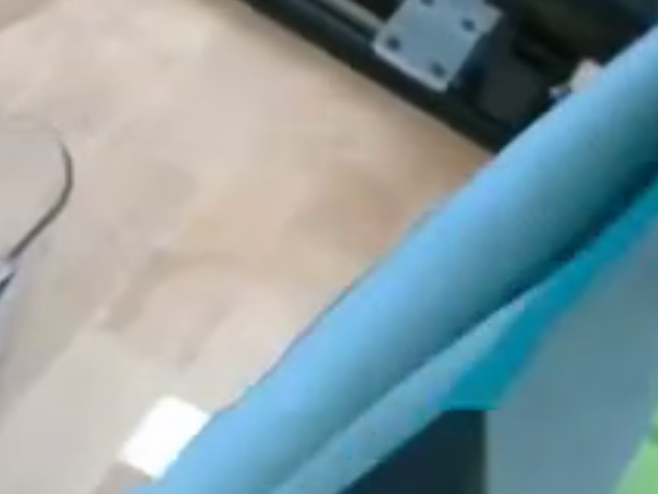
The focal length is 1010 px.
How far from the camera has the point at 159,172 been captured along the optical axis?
1.738 feet

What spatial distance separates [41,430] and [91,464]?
0.02 metres

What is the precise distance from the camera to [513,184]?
10.2 centimetres

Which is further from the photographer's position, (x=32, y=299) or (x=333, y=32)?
(x=333, y=32)

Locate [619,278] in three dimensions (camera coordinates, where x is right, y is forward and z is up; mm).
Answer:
(30, 100, -3)

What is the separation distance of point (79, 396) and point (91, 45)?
0.672 feet

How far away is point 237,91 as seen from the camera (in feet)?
1.90

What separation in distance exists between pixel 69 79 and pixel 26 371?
0.17 metres

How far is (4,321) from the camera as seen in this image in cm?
46.1

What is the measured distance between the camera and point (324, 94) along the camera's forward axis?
1.957ft

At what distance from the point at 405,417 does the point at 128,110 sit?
468 millimetres

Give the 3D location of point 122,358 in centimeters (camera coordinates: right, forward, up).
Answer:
(-8.6, 46.5, -4.9)

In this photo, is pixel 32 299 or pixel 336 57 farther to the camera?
pixel 336 57

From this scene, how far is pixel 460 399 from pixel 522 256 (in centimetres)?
1.6

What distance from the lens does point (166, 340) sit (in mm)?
477

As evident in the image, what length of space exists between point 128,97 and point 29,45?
0.176 ft

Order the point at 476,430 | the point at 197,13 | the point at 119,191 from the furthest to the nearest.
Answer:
the point at 197,13, the point at 119,191, the point at 476,430

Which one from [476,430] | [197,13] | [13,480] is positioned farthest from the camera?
[197,13]

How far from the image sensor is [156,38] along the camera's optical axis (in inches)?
22.90

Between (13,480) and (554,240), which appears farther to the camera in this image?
(13,480)

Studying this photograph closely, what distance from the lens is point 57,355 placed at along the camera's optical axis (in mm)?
458

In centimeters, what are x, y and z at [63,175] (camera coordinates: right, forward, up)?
(-12.0, 51.2, 3.3)

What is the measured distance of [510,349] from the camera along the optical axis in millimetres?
99
